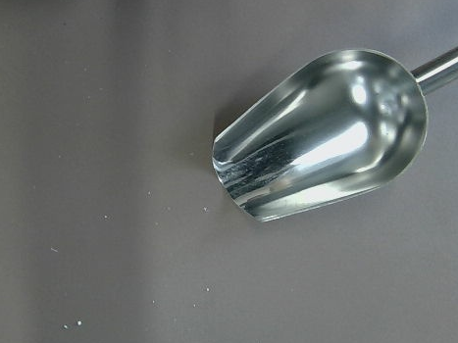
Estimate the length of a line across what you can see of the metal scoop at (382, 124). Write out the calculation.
Real size: about 8.5 cm
Opposite edges: (358, 50), (399, 172)
Size in the image = sqrt((399 - 358)^2 + (172 - 50)^2) = 129 px
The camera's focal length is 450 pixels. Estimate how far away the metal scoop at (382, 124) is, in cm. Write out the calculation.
Distance = focal length * real size / size in the image = 450 * 8.5 / 129 = 29.7 cm
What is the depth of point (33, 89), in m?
0.332
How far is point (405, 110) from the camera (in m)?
0.301
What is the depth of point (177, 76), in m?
0.333
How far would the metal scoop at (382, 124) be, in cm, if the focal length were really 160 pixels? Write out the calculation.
Distance = focal length * real size / size in the image = 160 * 8.5 / 129 = 10.5 cm
